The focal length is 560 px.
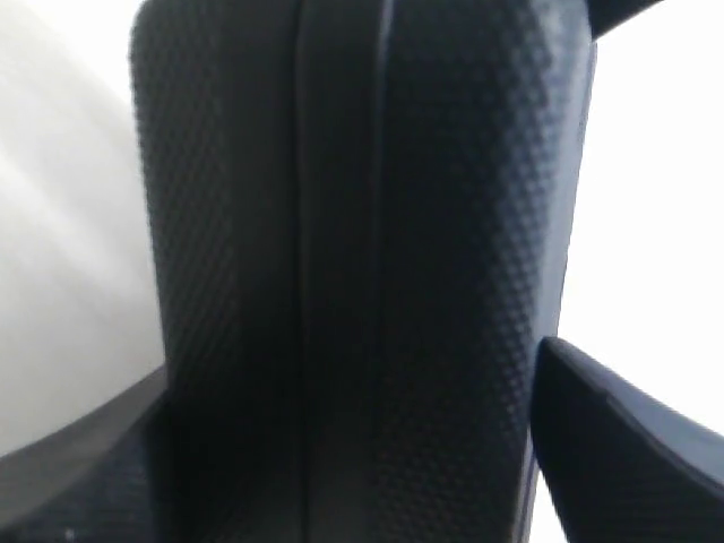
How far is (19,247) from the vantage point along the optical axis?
0.188 m

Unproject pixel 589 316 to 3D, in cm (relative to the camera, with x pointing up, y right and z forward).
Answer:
(-4.7, 16.4, 40.1)

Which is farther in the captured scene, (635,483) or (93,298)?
(93,298)

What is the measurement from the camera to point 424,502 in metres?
0.087

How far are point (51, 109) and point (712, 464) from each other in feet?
0.800

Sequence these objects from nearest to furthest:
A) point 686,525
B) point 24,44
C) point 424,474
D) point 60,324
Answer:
point 686,525, point 424,474, point 60,324, point 24,44

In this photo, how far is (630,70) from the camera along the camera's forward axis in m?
0.389

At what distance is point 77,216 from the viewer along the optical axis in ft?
0.692

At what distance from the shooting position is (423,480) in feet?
0.281

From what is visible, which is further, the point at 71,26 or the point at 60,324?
the point at 71,26

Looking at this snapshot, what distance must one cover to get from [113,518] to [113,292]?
0.150 m

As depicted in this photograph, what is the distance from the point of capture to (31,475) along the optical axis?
2.56 inches

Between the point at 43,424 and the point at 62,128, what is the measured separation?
0.119 m

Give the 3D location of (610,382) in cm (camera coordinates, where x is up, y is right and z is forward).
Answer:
(-2.2, 4.2, 9.4)

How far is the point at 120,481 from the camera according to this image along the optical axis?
71 mm

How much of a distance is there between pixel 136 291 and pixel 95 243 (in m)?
0.023

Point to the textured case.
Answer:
(373, 227)

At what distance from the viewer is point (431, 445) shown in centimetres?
8.4
